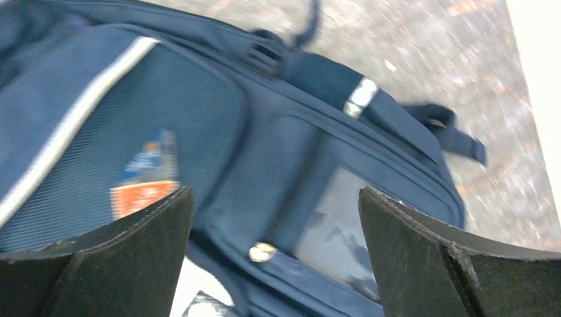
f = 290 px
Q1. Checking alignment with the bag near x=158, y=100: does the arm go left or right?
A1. Hmm, left.

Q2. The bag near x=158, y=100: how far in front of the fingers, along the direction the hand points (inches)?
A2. It's 3.2 in.

